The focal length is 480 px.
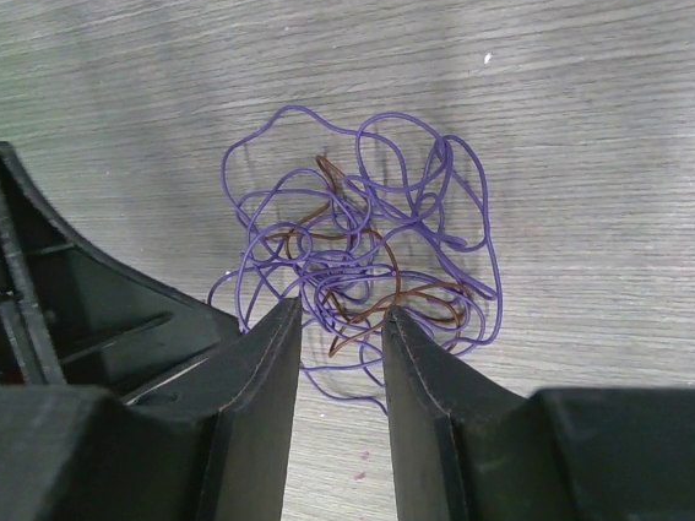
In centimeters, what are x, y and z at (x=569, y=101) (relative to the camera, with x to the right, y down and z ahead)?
(8.8, -6.3, 18.9)

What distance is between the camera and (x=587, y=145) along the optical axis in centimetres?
19.1

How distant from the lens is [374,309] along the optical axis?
9.31 inches

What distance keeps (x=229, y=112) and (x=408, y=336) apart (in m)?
0.176

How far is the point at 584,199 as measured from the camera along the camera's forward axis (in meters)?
0.197

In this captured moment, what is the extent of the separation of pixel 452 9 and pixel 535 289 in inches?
4.92

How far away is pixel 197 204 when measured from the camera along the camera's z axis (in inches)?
10.44

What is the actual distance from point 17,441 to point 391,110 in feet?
0.666

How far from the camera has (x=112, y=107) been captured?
0.267 m

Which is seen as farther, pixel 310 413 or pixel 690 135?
pixel 310 413

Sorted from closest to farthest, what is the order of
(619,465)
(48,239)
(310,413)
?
(619,465) → (48,239) → (310,413)

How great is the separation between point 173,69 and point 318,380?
0.603 feet

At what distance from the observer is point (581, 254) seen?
20.4 centimetres

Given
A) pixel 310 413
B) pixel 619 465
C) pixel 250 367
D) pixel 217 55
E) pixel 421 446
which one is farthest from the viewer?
pixel 310 413

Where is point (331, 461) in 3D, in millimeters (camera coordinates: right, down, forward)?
(-9, 119, 284)

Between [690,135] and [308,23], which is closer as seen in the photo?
[690,135]

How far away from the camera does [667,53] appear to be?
17.4cm

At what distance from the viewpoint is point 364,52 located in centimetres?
21.1

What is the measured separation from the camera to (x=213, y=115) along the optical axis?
9.70 inches

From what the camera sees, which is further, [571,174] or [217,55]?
[217,55]

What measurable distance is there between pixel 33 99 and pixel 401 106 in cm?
22.7

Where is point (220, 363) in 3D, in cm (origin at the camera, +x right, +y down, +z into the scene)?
(-2.5, 2.0, 9.5)

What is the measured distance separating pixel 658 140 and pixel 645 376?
0.102m
